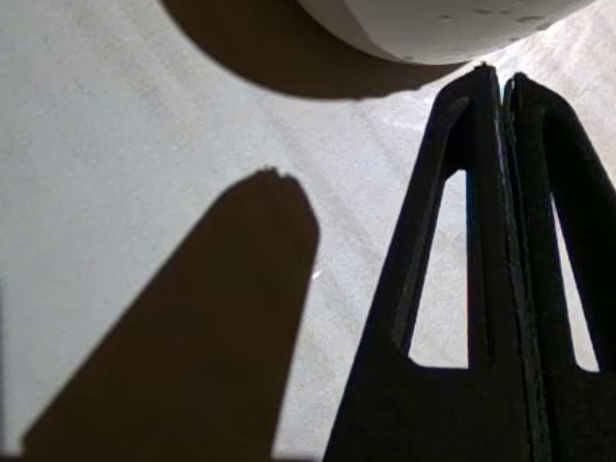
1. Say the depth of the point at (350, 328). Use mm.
About 198 millimetres.
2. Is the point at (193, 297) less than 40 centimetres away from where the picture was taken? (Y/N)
Y.
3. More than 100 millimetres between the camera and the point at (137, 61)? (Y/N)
Y.
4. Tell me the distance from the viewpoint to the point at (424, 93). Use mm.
About 206 millimetres.
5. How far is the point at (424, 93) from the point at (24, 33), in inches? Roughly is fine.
About 3 inches.
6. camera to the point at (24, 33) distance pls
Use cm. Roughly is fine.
About 19 centimetres.
